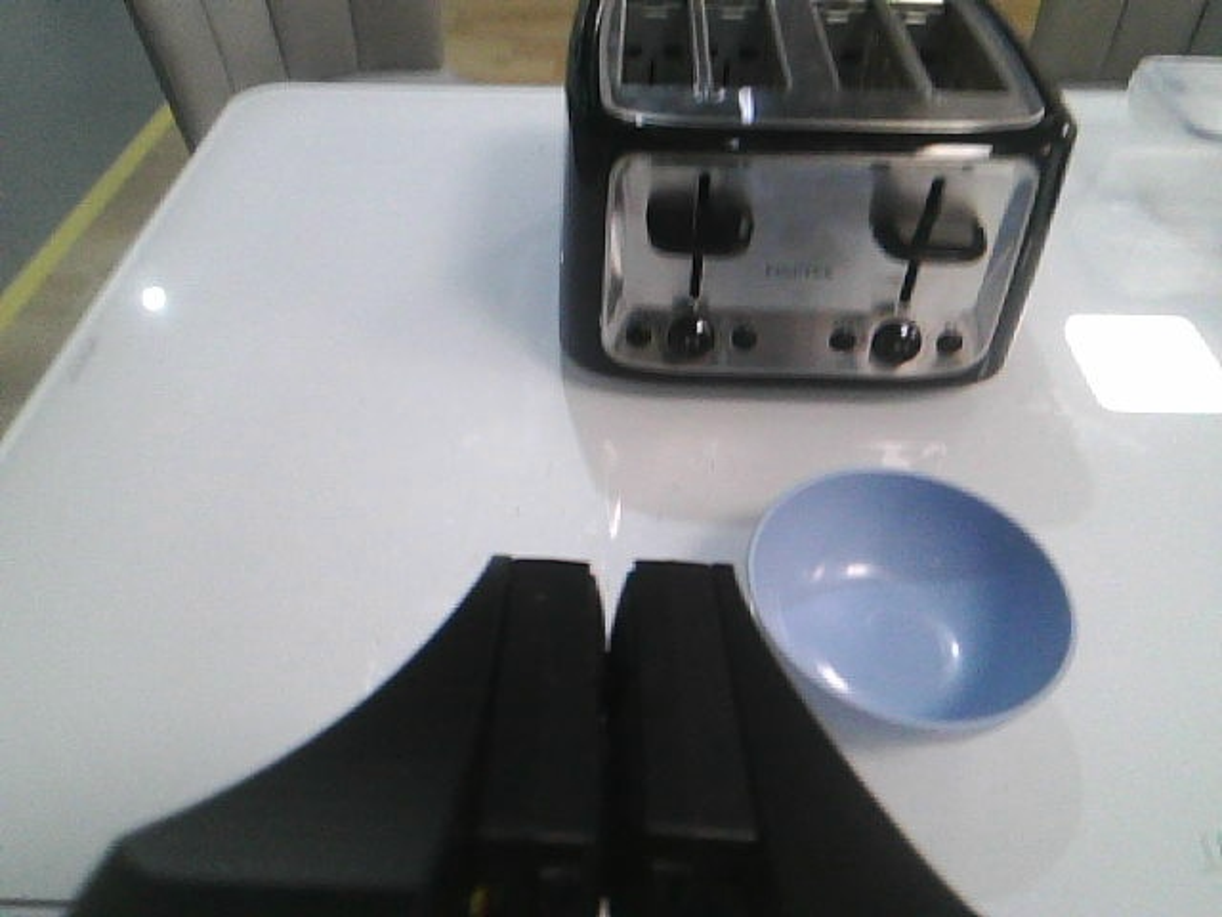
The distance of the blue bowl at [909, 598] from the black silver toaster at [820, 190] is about 0.204 meters.
